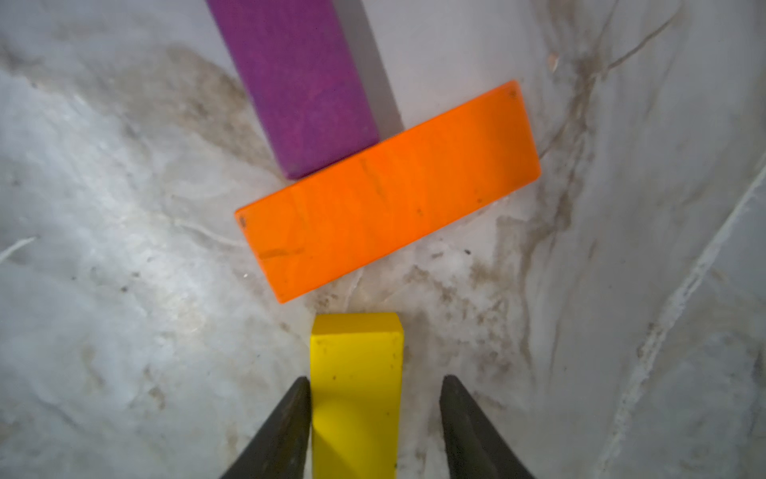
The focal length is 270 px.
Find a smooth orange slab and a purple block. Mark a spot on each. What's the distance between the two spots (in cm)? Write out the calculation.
Smooth orange slab: at (387, 191), depth ≈ 7.8 cm
Purple block: at (298, 83), depth ≈ 7.0 cm
Offset across the image ≈ 3.4 cm
Depth offset = 7.8 − 7.0 = 0.8 cm
Total distance = √(offset across the image² + depth offset²) = √(3.4² + 0.8²) = 3.5 cm
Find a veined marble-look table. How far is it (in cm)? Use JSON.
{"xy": [124, 290], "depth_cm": 8.6}
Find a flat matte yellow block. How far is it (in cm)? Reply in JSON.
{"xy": [356, 373], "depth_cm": 8.4}
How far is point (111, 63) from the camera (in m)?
0.075
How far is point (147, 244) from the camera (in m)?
0.085
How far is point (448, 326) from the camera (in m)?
0.104
